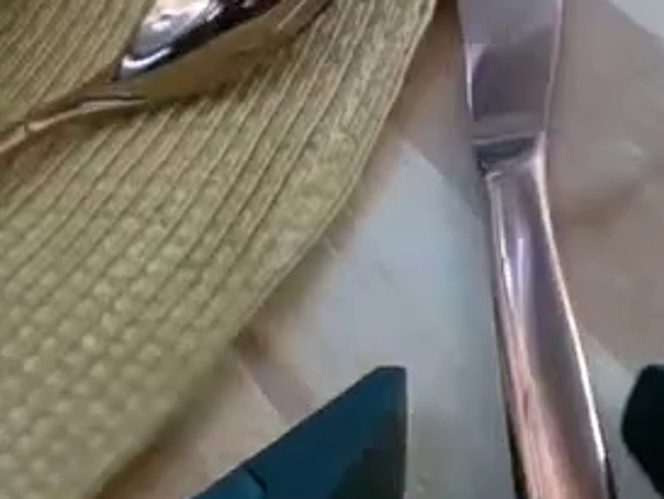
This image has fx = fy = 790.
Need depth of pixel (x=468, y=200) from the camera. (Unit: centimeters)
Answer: 12.0cm
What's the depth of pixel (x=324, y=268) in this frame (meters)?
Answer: 0.123m
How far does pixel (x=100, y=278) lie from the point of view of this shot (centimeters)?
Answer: 13.2cm
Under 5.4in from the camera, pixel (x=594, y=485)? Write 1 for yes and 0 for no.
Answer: 1
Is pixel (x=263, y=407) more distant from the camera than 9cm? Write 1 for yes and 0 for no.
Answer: 1
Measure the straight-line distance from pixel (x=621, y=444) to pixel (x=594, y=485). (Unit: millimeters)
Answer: 7mm
